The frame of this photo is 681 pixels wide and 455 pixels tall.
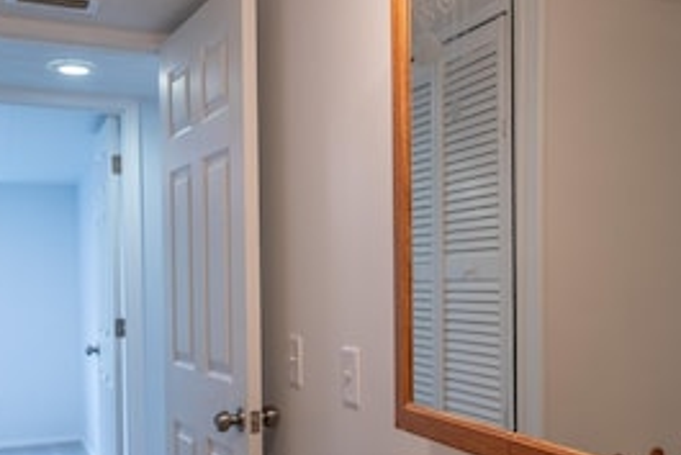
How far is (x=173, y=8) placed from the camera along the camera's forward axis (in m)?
2.45

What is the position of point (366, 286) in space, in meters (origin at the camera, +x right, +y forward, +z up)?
(0.06, 1.57, -0.13)

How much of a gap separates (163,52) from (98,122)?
170 centimetres

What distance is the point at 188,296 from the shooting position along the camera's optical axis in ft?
7.49

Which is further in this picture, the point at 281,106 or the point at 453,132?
the point at 281,106

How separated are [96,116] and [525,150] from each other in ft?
10.6

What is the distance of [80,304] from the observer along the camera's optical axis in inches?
247

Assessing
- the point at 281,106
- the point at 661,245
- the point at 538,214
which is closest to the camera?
the point at 661,245

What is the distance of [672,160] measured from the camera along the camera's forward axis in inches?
35.5

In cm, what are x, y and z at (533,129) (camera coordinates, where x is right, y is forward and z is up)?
(29, 113, 14)

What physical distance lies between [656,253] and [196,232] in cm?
153

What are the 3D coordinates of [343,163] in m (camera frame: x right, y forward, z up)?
(0.01, 1.67, 0.14)

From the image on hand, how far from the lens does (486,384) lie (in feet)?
3.86

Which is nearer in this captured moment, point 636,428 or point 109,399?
point 636,428

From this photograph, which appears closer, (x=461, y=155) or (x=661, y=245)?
(x=661, y=245)

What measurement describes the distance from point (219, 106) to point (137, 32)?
78 cm

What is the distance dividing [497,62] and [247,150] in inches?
31.6

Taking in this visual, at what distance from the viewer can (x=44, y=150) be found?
4.88 metres

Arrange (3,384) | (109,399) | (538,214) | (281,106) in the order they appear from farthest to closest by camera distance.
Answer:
(3,384) > (109,399) > (281,106) > (538,214)

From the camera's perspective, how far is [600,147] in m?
1.02

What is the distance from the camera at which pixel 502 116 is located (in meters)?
1.20

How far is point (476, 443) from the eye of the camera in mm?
1136

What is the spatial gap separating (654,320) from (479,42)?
0.54m
